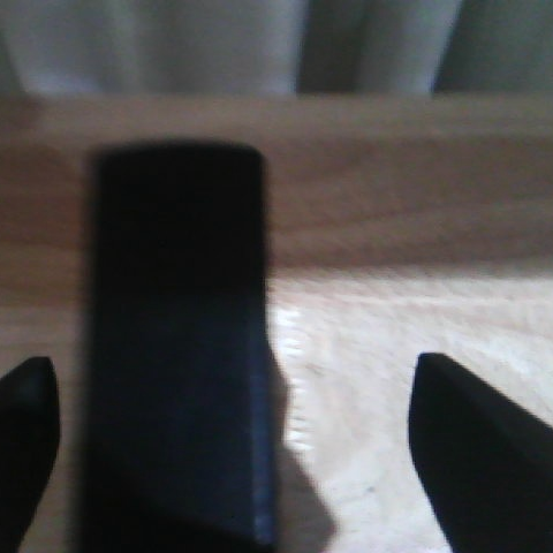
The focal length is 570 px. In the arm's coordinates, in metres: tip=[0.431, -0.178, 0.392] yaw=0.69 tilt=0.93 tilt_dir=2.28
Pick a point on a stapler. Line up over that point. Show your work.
Stapler: at (175, 347)
Going straight down, the gripper lands at: (234, 398)
Error right in the picture ≈ -0.012 m
Error up in the picture ≈ 0.009 m
Picture right, in the arm's axes = (cos(yaw), sin(yaw)) = (cos(0.69), sin(0.69)) = (0.771, 0.637)
Picture up, in the arm's axes = (-sin(yaw), cos(yaw)) = (-0.637, 0.771)
Move = error right × picture right + error up × picture up = -0.012 × (0.771, 0.637) + 0.009 × (-0.637, 0.771) = (-0.015, -0.001) m
New position = tip + move = (0.431, -0.178) + (-0.015, -0.001) = (0.416, -0.179) m
Distance to move = √((-0.015)² + (-0.001)²) = 0.015 m
Lined up before moving (within 0.02 m)? 0.015 < 0.02, so yes
